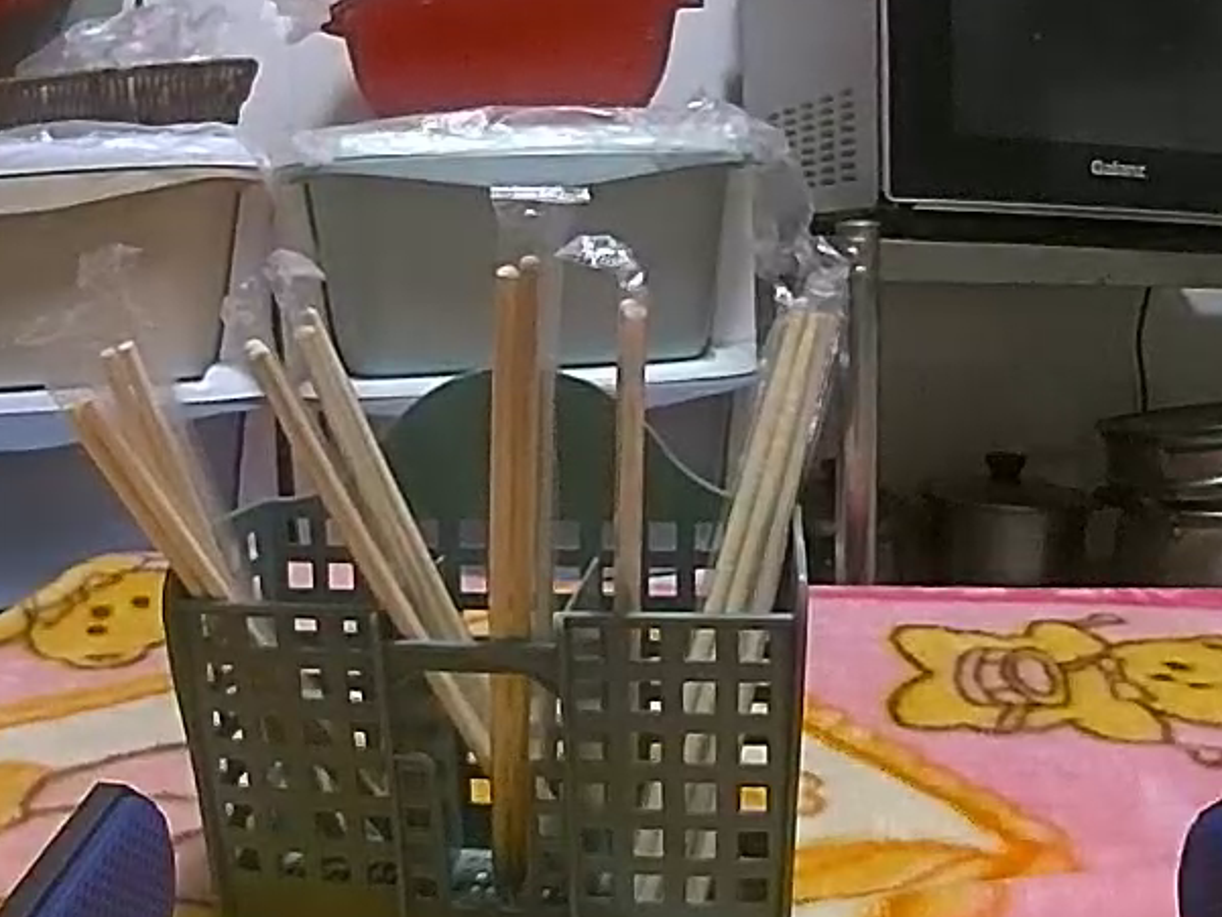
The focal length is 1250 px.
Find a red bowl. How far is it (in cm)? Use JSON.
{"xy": [489, 29], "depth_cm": 86.2}
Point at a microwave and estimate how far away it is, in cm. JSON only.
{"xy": [964, 57], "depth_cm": 89.7}
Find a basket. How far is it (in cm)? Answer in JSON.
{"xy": [342, 800], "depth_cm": 33.4}
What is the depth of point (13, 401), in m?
0.79
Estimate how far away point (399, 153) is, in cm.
79.7
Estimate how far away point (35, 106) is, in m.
0.81
